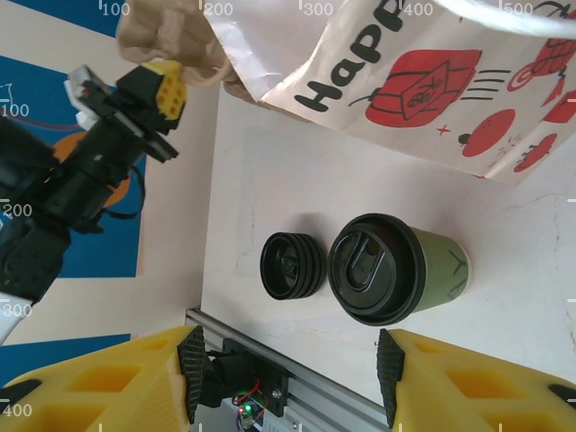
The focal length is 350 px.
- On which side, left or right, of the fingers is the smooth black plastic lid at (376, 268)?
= right
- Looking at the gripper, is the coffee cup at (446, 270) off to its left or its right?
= right
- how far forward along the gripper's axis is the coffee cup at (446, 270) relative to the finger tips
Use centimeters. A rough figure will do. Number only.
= 16
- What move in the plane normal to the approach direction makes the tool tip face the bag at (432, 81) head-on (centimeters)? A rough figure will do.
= right by 7 / up by 5
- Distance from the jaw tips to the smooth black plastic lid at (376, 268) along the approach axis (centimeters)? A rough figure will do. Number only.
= 15
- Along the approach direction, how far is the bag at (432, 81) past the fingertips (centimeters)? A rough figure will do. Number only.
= 11
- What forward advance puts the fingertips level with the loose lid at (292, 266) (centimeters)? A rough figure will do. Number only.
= 32
